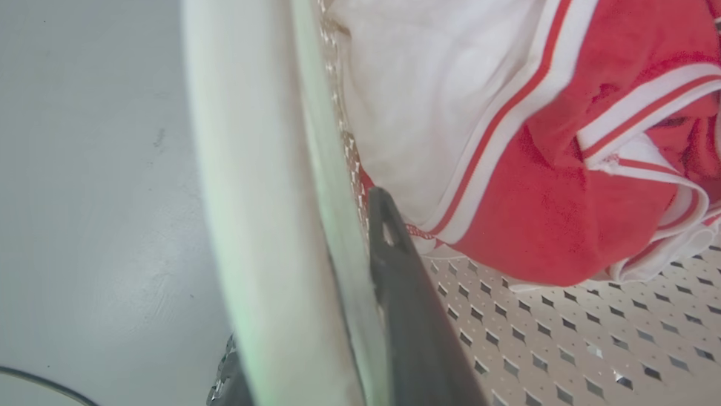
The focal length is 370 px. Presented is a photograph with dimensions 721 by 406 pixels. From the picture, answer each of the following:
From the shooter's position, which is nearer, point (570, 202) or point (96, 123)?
point (570, 202)

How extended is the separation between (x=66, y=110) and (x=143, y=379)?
0.284m

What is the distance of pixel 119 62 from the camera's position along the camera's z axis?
13.25 inches

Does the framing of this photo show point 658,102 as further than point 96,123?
No

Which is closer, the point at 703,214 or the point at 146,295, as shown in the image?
the point at 703,214

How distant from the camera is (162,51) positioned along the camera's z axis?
33.7cm

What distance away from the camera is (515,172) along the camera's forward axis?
19.0 centimetres

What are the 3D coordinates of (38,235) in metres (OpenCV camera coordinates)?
(-0.321, 0.033, 0.358)

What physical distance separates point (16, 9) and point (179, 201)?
24.0 centimetres

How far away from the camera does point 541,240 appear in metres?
0.197

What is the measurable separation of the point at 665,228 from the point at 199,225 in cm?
37.6

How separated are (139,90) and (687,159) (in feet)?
1.438

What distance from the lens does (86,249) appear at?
36.2 cm

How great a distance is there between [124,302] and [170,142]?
170mm

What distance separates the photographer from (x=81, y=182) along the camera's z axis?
352mm

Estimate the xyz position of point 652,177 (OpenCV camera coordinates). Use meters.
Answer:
(0.160, -0.014, 0.192)

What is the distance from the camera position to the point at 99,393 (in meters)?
0.389

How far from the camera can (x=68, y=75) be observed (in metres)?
0.335

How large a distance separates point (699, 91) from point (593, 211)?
7.9 centimetres

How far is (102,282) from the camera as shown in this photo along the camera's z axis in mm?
369

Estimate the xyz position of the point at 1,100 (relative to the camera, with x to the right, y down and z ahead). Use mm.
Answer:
(-349, -98, 334)
